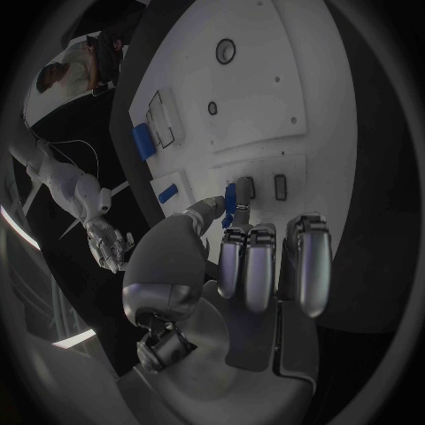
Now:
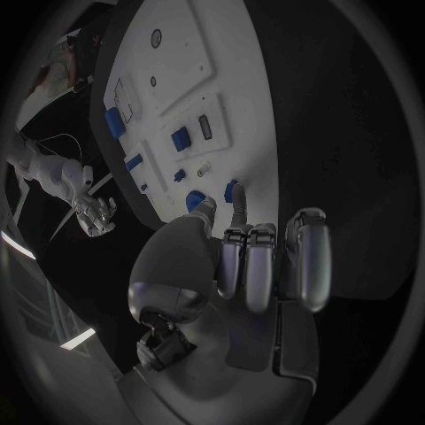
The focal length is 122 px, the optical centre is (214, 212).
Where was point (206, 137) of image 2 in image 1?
[278, 198]
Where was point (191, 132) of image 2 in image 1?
[259, 186]
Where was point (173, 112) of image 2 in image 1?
[235, 154]
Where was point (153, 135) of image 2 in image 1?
[197, 169]
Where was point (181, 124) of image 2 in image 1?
[246, 173]
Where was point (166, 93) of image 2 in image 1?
[232, 130]
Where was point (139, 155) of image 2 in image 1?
[174, 185]
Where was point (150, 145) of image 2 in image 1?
[189, 178]
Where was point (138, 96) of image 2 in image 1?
[181, 118]
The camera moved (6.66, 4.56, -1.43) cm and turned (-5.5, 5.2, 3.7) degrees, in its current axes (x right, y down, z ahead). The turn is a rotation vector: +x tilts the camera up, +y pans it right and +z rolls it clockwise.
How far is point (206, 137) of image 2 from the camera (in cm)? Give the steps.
Match in image 1: (278, 198)
Lens distortion: too large to triangulate
Depth by eye ≈ 13.8 cm
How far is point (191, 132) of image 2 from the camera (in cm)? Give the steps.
Match in image 1: (259, 186)
Lens distortion: too large to triangulate
Depth by eye ≈ 14.4 cm
